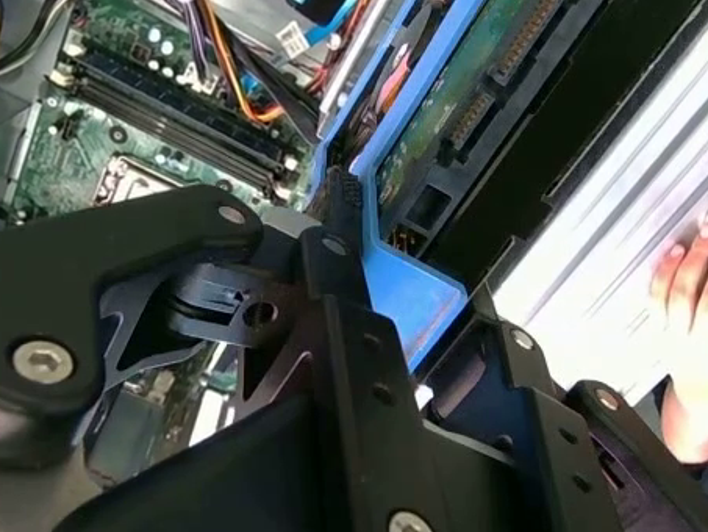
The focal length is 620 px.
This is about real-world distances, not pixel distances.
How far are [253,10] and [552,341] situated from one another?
0.335 metres

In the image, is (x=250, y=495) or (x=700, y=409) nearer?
(x=250, y=495)

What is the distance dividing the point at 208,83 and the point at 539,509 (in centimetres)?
33.2

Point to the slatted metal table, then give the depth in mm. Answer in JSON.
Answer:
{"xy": [665, 158], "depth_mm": 429}

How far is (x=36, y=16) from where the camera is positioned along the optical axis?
0.370 m

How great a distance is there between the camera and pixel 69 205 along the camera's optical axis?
1.394 feet

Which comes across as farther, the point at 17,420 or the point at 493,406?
the point at 493,406

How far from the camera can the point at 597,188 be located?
43.8cm

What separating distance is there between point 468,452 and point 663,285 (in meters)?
0.427

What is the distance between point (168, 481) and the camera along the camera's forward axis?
63mm

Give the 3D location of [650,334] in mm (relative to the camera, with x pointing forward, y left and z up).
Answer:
(498, -240, -55)

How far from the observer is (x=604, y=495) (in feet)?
0.275

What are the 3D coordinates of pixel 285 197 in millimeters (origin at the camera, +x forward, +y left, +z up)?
(401, 44, 44)

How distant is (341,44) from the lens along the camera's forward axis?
31.5cm

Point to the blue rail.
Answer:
[399,290]

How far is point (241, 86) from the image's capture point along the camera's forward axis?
1.121 feet

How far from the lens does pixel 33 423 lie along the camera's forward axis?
61 mm

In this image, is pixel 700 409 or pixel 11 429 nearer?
pixel 11 429
